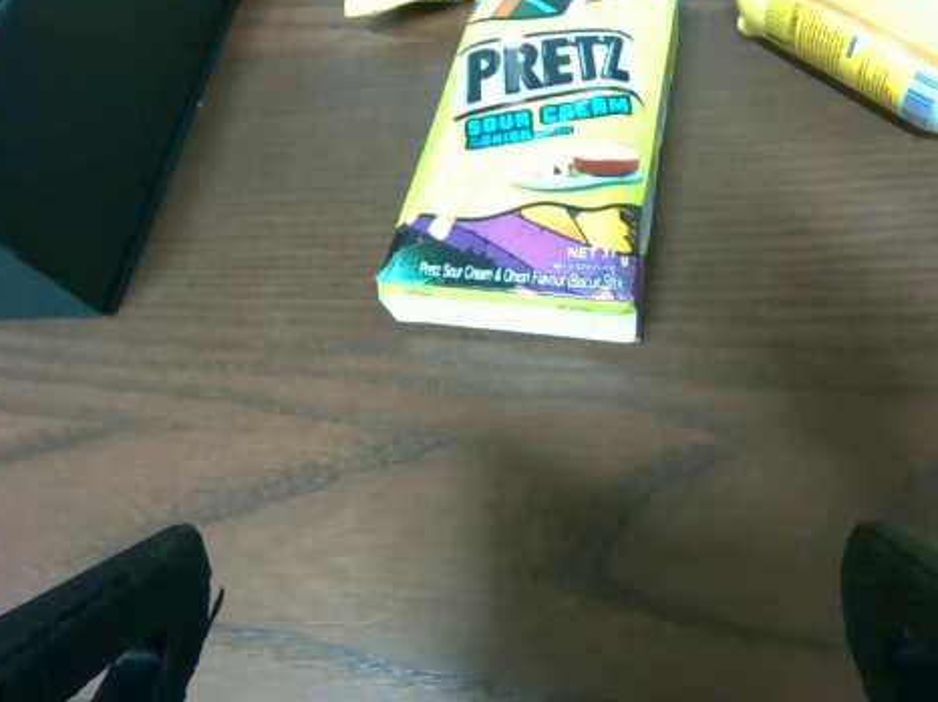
Question: Would you say the end effector should go up or down, in its camera view, to point directly at the yellow pack located at column 524, row 228?
Answer: Up, in the camera frame.

Question: how much further forward from the gripper tips to the yellow packet located at column 930, row 41
Answer: The yellow packet located at column 930, row 41 is 14.3 cm ahead.

Question: The yellow packet located at column 930, row 41: lateral and vertical shift needed to align the TCP?
Answer: Roughly 12.4 cm to the right and 7.1 cm up.

Question: How far in front of the tool tip does the yellow pack located at column 524, row 228 sit along the gripper's axis, ignoring sideways offset?
Answer: About 11.4 cm along the axis.

Question: Relative to my fingertips, how far to the side is the yellow pack located at column 524, row 228?
Answer: 0.2 cm to the right or so.

